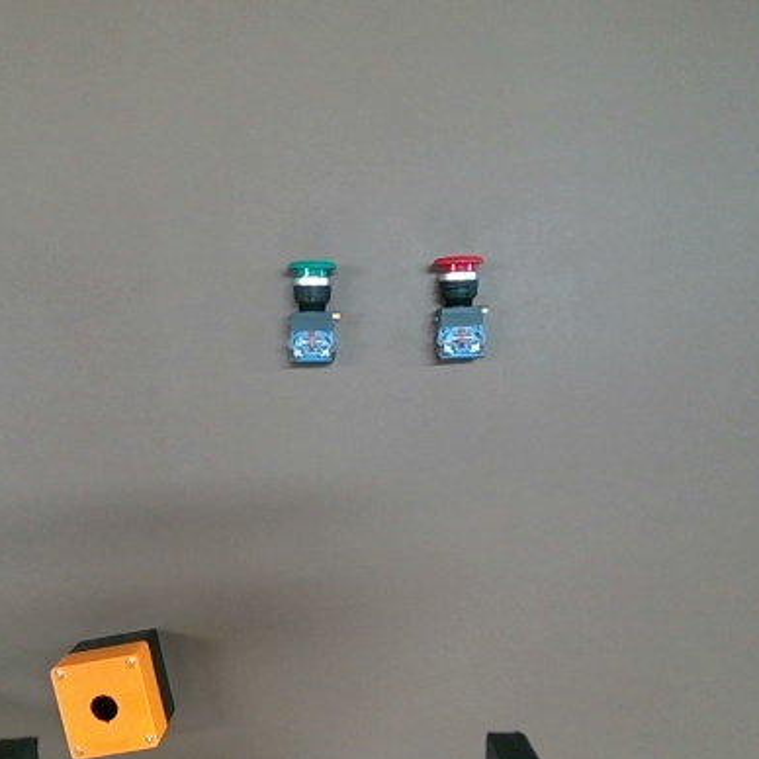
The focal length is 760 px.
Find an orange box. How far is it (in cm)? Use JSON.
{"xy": [110, 685], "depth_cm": 59.4}
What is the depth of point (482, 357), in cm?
60.6
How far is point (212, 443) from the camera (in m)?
0.626
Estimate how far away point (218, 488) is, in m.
0.631
